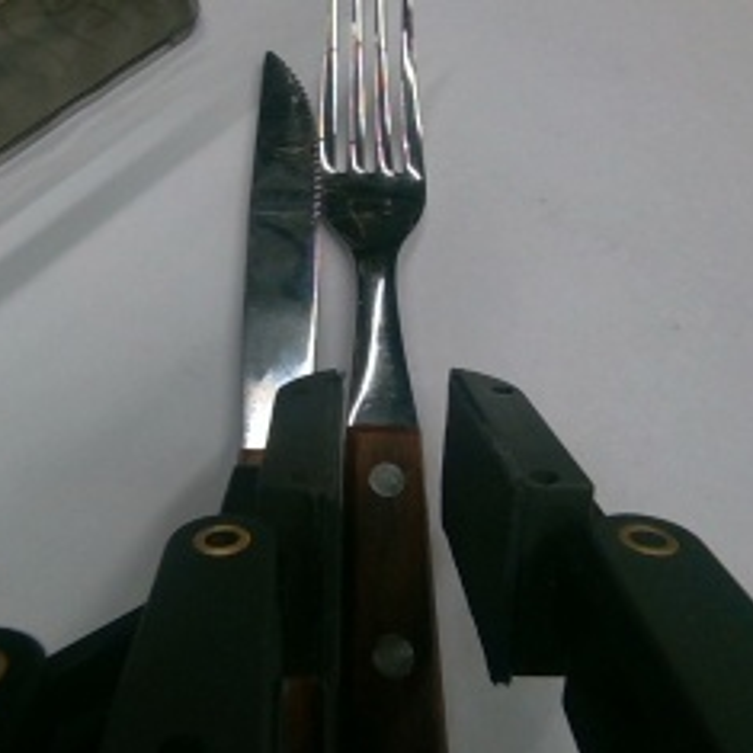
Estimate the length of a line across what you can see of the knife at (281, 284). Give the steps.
Physical span ≈ 1.4 cm
Edge pixels: (246, 281), (316, 287)
Span in the image = √((316 - 246)² + (287 - 281)²) = 70 px
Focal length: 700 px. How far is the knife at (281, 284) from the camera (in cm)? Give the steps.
Distance from the camera = focal length × physical span / span in the image = 700 × 1.4 / 70 = 14.0 cm
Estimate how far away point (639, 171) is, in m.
0.157
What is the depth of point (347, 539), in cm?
9.2
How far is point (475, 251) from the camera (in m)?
0.146
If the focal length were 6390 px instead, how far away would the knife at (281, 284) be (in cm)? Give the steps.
Distance from the camera = focal length × physical span / span in the image = 6390 × 1.4 / 70 = 127.8 cm
